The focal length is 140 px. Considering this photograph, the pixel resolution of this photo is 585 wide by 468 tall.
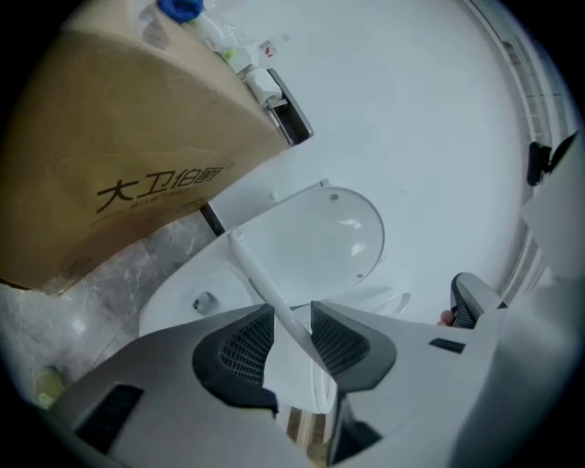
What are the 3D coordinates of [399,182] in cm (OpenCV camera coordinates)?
(50.0, -24.5, 52.7)

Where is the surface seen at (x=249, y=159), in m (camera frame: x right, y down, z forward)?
(-0.152, -0.270, 0.447)

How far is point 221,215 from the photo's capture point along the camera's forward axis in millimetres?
732

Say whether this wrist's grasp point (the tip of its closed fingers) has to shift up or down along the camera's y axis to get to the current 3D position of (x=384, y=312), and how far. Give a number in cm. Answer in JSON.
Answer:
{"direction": "down", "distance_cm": 49.6}

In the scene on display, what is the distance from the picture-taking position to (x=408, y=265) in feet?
2.313

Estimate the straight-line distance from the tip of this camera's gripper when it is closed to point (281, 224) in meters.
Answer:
0.271

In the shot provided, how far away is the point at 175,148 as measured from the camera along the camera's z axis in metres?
0.161

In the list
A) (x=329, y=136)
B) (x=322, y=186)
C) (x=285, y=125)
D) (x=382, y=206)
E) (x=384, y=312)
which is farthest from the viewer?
(x=384, y=312)

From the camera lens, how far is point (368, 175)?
0.540m

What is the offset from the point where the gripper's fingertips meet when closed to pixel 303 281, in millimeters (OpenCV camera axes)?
(26, 98, 328)

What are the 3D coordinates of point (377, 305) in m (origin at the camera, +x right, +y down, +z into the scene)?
(0.543, 0.453, 0.742)

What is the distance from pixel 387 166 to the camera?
51.0cm

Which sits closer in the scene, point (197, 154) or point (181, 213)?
point (197, 154)

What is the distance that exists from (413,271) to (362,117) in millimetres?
934

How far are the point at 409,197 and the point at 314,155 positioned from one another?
500 millimetres

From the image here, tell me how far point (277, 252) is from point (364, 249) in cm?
25.9

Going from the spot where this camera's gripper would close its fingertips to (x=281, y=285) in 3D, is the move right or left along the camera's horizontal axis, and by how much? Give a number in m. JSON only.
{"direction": "left", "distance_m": 0.047}

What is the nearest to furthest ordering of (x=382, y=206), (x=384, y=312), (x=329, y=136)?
(x=329, y=136), (x=382, y=206), (x=384, y=312)

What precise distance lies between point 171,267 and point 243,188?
1.652 feet

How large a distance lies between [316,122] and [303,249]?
517 mm

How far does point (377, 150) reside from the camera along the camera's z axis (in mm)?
489

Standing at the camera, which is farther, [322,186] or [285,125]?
[285,125]

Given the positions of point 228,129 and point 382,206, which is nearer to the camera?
point 228,129

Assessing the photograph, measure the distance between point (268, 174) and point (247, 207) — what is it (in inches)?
7.99

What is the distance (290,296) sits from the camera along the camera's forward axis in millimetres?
465

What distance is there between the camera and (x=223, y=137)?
0.225m

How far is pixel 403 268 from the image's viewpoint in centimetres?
71.7
